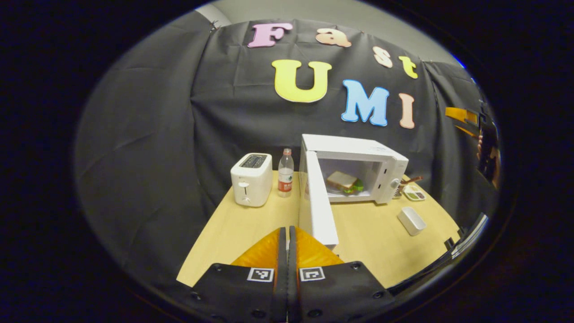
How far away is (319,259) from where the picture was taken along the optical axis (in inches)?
3.12

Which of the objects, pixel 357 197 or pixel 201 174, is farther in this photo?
pixel 201 174

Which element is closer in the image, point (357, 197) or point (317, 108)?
point (357, 197)

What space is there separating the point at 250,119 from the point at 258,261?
0.769 meters

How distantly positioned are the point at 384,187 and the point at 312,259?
61.6 cm

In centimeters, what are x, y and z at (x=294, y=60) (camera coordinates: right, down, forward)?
(4.7, -68.6, 62.6)

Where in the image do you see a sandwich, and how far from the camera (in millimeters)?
(344,181), 635 millimeters

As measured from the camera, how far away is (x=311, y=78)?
26.92 inches

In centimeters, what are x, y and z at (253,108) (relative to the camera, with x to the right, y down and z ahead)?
(-18.4, -35.0, 71.6)

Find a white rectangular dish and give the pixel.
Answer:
(411, 220)

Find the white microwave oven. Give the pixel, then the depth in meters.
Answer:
(358, 157), 0.476 meters

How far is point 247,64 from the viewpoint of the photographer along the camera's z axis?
0.618 metres

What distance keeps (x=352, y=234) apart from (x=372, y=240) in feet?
0.280

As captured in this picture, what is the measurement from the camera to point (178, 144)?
60.8 cm

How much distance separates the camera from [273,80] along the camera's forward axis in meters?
0.666

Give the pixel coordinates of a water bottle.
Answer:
(285,173)

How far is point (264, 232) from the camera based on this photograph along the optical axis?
1.394 feet

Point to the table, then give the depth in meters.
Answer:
(224, 237), 0.374 meters

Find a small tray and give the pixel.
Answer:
[414, 193]

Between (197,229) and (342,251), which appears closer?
(342,251)

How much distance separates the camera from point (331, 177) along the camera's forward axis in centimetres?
67.8

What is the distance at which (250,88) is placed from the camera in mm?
672

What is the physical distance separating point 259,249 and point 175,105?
831mm
